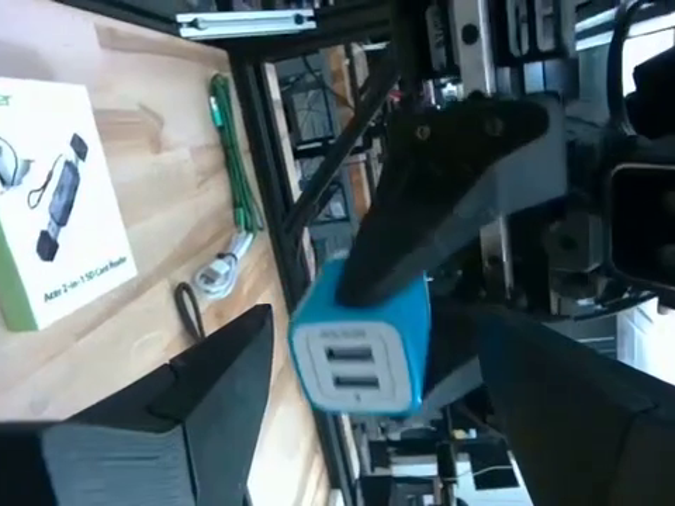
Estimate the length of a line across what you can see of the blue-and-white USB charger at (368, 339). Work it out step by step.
Real size ≈ 3.5 cm
Edges: (290, 329), (427, 347)
Size in the image = √((427 - 290)² + (347 - 329)²) = 138 px
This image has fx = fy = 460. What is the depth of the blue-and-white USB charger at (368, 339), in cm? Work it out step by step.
Distance = focal length × real size / size in the image = 460 × 3.5 / 138 = 11.7 cm
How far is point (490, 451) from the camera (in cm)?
394.8
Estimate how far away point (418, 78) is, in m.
0.17
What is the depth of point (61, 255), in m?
0.23
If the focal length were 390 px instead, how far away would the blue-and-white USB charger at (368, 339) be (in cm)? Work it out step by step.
Distance = focal length × real size / size in the image = 390 × 3.5 / 138 = 9.9 cm
